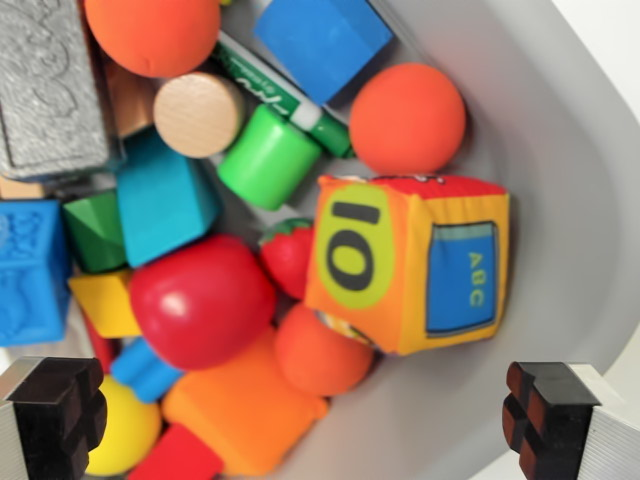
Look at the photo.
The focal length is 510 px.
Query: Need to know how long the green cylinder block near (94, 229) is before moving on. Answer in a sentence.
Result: I'd put the green cylinder block near (94, 229) at 42 millimetres.
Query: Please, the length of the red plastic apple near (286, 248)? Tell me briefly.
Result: Approximately 42 millimetres.
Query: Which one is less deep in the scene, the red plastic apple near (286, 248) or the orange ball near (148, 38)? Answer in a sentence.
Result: The orange ball is nearer.
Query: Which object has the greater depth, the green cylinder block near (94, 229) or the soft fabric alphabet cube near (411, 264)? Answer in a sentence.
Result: It would be the green cylinder block.
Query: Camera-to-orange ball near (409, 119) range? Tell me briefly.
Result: Estimated at 248 millimetres.
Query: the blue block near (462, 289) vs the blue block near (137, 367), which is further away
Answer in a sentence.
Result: I'd go with the blue block near (137, 367).
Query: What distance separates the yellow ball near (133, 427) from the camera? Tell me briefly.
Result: Around 317 millimetres.
